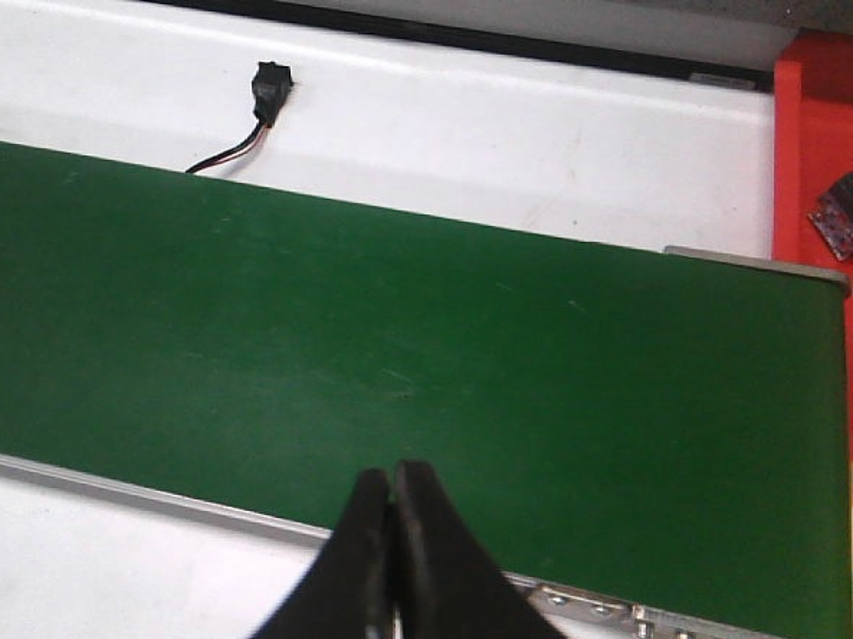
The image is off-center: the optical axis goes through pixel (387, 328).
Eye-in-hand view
### What is the position of the small black connector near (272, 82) relative to the gripper's fingertip point, as x, y, z in centimeters with camera axes x forward, y left, z up?
(32.2, 7.4, 18.4)

